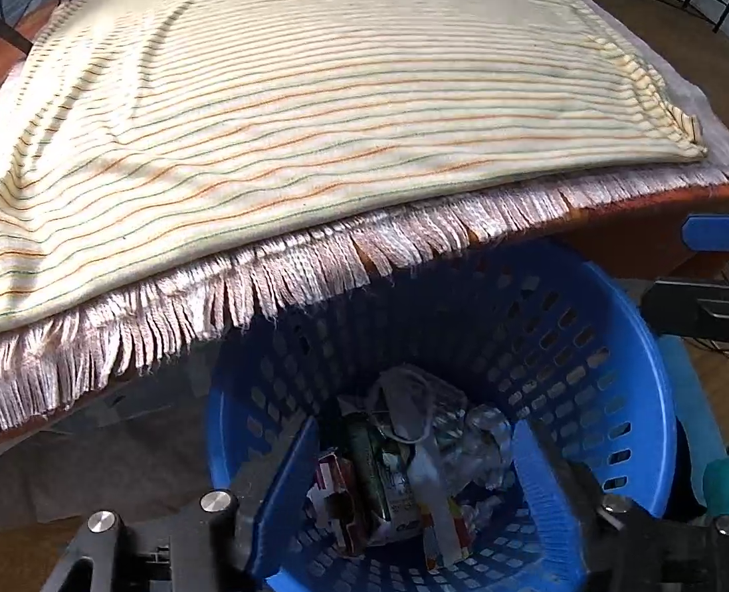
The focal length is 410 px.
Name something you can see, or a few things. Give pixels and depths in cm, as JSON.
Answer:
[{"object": "blue basket", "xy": [623, 377], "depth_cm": 21.6}, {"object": "striped blanket", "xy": [312, 97], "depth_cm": 19.4}, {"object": "pale fringe", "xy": [179, 323], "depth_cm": 14.1}, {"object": "trash", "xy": [411, 469], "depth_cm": 34.6}]

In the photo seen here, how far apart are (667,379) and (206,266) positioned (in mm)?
244

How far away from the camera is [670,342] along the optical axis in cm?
45.6

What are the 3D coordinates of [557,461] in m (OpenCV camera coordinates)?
(0.046, 0.040, 0.085)

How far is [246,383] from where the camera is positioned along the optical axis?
211 mm

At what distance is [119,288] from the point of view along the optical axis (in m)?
0.14

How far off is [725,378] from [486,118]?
61.1cm

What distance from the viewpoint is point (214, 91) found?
194mm

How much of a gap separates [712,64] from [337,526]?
219.5 centimetres

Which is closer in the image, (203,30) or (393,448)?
(203,30)

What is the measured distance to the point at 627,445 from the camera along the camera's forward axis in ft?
0.65

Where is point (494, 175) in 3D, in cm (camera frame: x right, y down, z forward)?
(5.8, -5.6, 17.4)

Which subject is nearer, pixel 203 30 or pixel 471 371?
pixel 203 30

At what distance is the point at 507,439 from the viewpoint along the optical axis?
356 mm

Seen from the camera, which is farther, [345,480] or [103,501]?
[103,501]

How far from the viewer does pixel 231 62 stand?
0.681ft

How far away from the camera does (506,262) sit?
26.9 centimetres

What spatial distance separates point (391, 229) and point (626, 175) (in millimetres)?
151
